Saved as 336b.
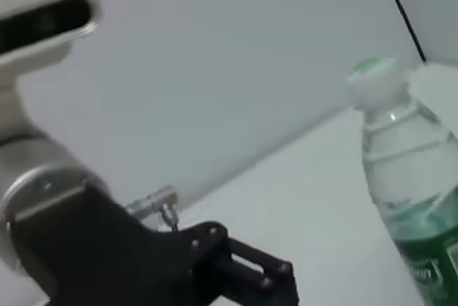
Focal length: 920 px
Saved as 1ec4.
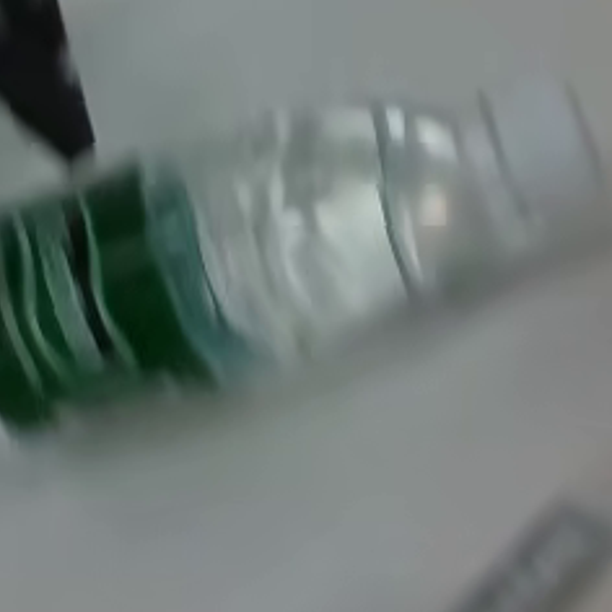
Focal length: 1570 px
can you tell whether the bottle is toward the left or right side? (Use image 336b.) right
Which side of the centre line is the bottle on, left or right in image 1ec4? left
